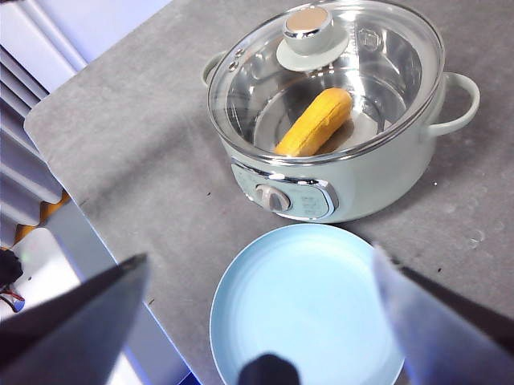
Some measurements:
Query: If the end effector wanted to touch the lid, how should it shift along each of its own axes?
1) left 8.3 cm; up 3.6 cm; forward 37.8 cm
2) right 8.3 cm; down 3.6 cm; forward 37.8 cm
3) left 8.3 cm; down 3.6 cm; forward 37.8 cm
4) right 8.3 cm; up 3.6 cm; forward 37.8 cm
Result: 4
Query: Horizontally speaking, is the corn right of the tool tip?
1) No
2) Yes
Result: 2
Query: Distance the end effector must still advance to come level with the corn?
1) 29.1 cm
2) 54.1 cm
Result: 1
